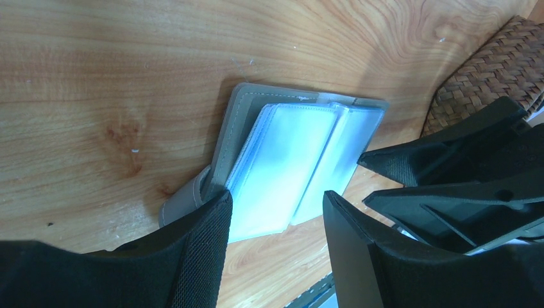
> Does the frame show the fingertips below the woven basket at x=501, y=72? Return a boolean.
True
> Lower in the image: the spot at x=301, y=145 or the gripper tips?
The gripper tips
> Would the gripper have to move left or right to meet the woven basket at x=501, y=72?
right
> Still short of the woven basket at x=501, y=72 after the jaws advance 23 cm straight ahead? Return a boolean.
False
